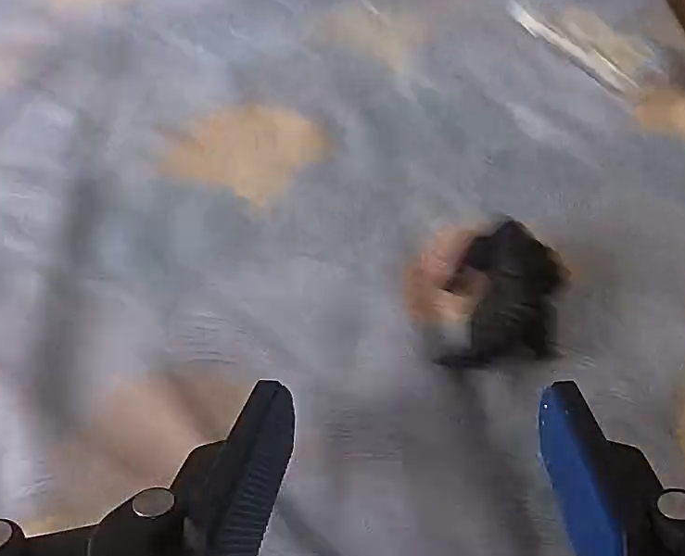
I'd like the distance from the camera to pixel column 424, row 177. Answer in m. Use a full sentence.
Pixel column 424, row 177 is at a depth of 0.186 meters.
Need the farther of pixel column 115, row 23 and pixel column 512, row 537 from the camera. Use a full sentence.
Of the two, pixel column 115, row 23 and pixel column 512, row 537, the farther is pixel column 115, row 23.
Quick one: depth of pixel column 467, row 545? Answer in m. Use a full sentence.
Pixel column 467, row 545 appears at a camera distance of 0.122 meters.
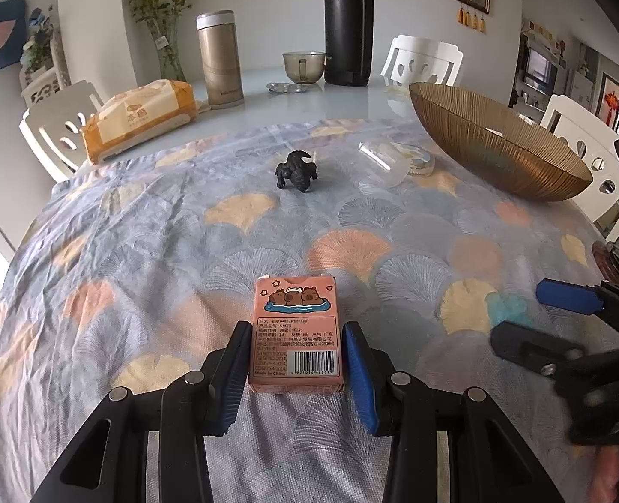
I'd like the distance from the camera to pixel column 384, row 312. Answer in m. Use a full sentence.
Pixel column 384, row 312 is at a depth of 0.140 meters.
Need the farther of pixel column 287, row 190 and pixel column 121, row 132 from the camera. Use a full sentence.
Of the two, pixel column 287, row 190 and pixel column 121, row 132, the farther is pixel column 121, row 132.
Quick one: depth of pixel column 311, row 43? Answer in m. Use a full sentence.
Pixel column 311, row 43 appears at a camera distance of 0.776 meters.
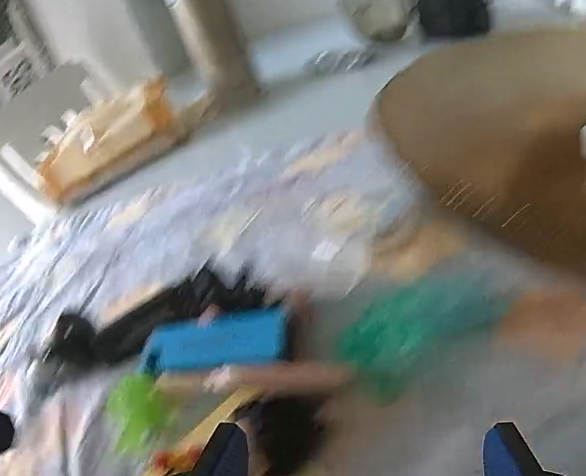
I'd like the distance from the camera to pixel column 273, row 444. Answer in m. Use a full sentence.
Pixel column 273, row 444 is at a depth of 0.156 meters.
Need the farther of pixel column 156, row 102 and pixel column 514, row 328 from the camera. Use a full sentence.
Of the two, pixel column 156, row 102 and pixel column 514, row 328, the farther is pixel column 156, row 102.
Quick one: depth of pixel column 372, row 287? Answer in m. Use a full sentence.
Pixel column 372, row 287 appears at a camera distance of 0.233 meters.
